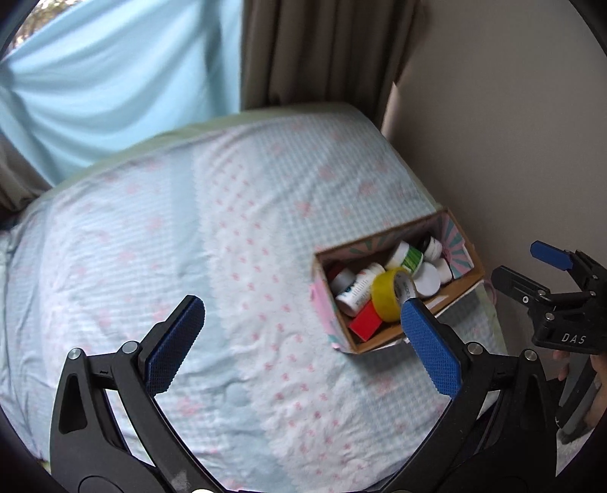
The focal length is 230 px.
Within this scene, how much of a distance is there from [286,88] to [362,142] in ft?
1.00

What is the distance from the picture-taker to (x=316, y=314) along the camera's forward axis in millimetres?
434

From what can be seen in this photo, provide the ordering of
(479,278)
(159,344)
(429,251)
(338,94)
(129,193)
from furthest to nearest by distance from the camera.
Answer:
(338,94) → (129,193) → (429,251) → (479,278) → (159,344)

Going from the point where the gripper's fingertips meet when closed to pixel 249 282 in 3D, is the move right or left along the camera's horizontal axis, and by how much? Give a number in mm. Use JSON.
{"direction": "left", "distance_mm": 105}

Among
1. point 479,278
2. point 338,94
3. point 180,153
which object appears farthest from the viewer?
point 338,94

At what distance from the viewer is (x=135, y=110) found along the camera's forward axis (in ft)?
1.99

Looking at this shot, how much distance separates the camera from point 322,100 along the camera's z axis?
2.451 ft

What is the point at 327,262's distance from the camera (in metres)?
0.41

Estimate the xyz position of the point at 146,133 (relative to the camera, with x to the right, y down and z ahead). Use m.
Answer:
(-0.616, -0.409, 0.701)

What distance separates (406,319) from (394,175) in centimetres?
60.2

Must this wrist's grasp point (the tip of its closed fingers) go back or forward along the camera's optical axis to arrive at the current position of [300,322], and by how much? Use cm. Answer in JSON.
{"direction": "forward", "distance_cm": 29.4}

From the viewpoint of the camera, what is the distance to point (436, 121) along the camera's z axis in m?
0.60

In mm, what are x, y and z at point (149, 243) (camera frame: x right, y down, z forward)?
(-363, 16, 468)

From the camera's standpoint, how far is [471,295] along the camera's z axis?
0.46m

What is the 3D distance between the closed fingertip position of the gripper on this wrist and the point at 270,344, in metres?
0.32

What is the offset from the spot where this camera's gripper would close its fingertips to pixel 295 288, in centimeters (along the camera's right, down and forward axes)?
(-1.3, 6.7, 32.6)

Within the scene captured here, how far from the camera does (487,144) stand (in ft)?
1.50

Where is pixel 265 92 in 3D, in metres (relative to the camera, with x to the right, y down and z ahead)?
(-0.119, -0.473, 0.651)

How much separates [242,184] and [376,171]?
0.37 m

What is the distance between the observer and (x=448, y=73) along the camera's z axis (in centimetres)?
46.9

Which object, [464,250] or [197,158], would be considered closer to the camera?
[464,250]

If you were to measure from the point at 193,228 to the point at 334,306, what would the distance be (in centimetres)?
36.1

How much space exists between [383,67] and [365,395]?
938mm

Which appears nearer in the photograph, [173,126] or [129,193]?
[129,193]

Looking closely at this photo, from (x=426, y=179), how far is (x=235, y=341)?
2.610 ft

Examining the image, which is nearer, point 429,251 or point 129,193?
point 429,251

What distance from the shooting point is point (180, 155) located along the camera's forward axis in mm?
607
